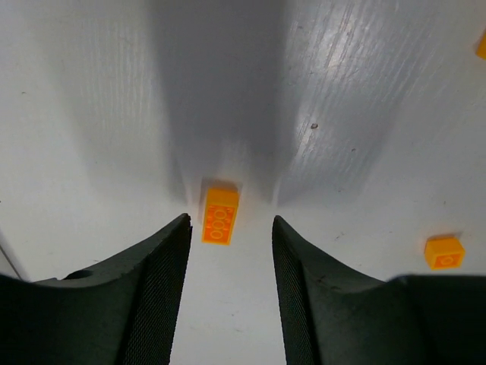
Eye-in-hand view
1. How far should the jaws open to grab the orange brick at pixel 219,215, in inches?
0.6 in
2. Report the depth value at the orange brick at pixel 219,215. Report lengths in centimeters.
15.3 cm
